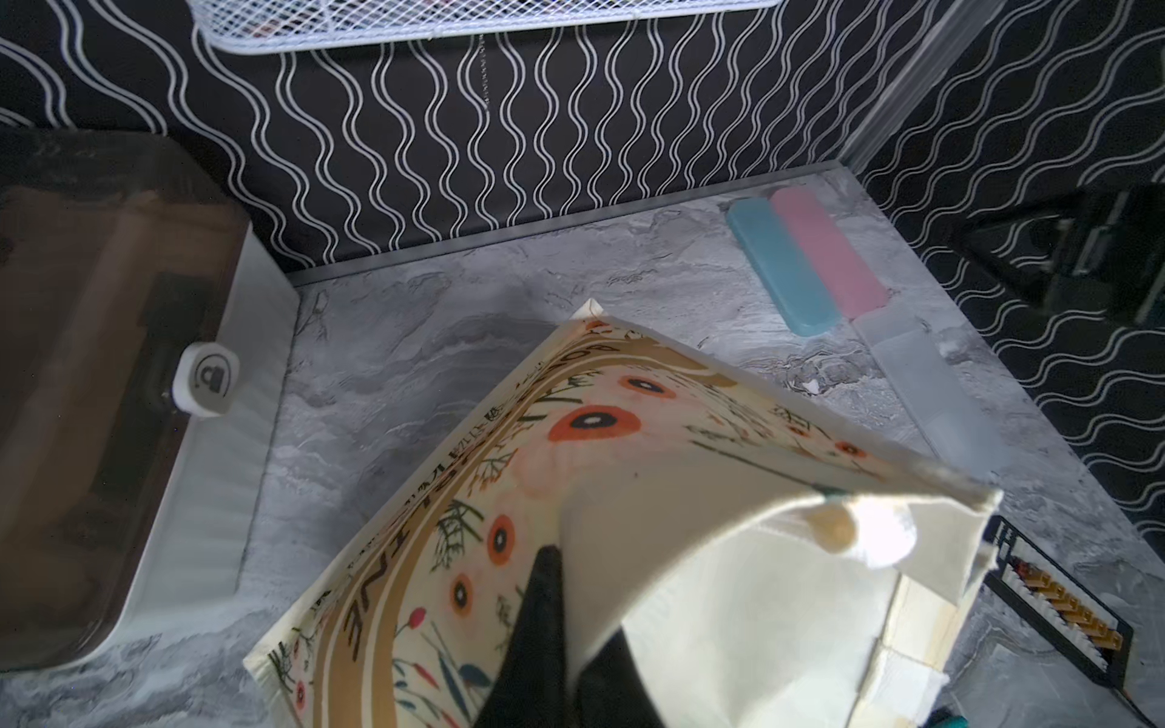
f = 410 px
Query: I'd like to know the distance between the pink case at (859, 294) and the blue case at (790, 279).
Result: They're about 10cm apart.
